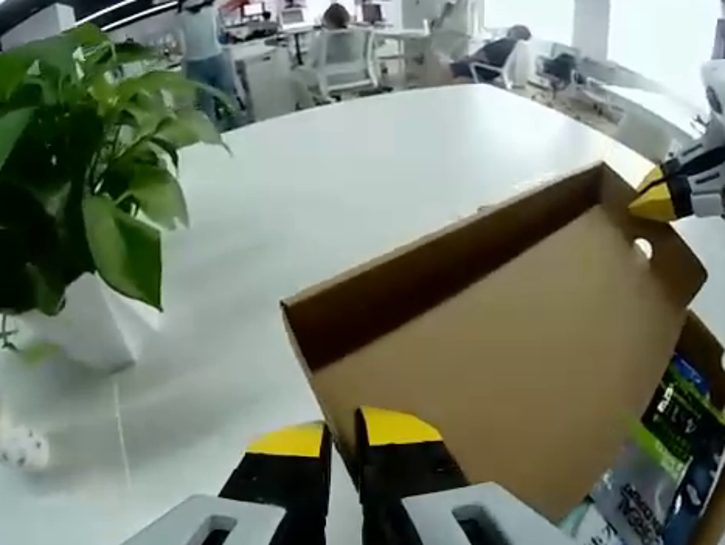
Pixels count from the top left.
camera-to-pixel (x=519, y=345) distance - 163 millimeters.
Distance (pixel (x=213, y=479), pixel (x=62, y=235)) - 209 millimeters.
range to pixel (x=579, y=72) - 3055 millimeters.
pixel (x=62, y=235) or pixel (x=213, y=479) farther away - Pixel (x=213, y=479).
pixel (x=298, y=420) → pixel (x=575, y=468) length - 201 millimeters.
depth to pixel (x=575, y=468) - 121 millimeters.
